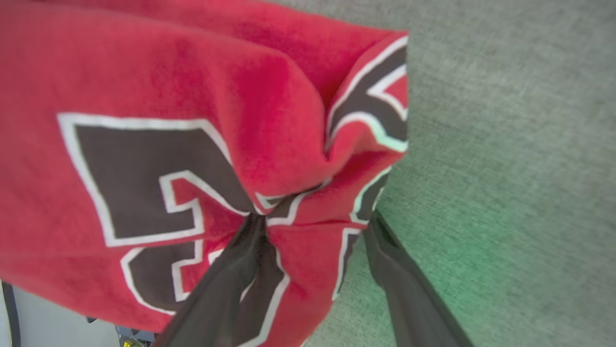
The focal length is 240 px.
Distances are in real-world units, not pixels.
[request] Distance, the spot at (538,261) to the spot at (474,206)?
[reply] 3.1 cm
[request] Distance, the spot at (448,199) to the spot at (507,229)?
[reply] 2.2 cm
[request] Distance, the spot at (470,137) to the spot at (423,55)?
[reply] 3.0 cm
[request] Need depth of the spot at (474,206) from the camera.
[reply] 8.1 cm
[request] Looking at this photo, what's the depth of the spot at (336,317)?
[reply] 10.8 cm
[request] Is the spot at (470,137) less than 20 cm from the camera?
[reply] Yes
